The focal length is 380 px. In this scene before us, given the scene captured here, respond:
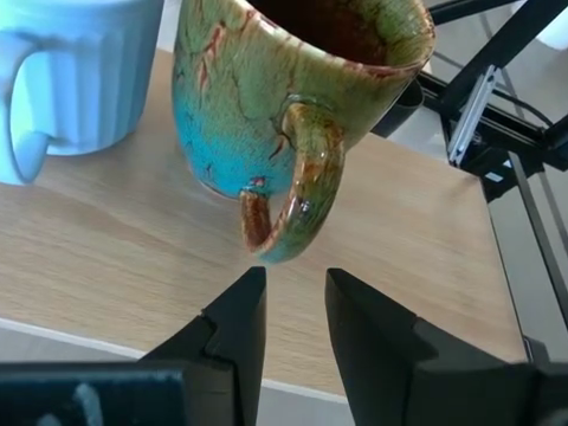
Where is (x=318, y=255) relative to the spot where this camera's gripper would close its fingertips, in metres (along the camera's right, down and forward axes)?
(0.016, 0.004, 0.112)

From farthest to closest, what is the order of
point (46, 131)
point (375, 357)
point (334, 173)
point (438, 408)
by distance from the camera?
point (46, 131) > point (334, 173) > point (375, 357) > point (438, 408)

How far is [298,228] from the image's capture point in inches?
5.03

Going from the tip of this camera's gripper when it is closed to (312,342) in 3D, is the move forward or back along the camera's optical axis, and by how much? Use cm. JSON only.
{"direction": "forward", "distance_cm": 8.2}

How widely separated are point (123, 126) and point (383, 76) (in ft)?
0.417

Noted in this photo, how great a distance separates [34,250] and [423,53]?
18.0cm

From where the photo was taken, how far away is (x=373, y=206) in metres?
0.263

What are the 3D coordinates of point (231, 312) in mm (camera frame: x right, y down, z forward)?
(-11, 20, 75)

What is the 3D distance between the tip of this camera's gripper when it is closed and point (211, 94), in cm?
8.3

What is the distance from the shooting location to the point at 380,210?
264 mm

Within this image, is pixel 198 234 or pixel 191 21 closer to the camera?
pixel 191 21

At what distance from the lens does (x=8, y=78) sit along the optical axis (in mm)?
112

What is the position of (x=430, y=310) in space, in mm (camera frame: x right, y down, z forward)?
(88, 59, 236)

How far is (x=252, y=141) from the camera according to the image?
0.512ft

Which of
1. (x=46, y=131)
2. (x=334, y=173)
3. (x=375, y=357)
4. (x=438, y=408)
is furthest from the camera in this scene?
(x=46, y=131)

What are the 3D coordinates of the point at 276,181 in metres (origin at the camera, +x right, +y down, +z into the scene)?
(-0.004, -0.014, 0.175)

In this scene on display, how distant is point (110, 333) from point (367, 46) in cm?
17.7

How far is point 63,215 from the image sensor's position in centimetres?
17.1

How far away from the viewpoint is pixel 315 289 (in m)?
0.209

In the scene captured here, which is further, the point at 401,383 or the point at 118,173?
the point at 118,173

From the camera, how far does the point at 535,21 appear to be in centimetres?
54.4

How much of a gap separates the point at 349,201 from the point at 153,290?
0.140 metres

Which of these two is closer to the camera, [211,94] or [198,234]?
[211,94]

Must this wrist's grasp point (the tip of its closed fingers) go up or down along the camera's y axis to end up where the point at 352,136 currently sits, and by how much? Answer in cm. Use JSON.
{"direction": "up", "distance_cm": 5.1}

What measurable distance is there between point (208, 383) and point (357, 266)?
19.6 centimetres

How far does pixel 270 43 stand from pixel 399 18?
3.40 inches

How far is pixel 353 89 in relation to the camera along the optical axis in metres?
0.130
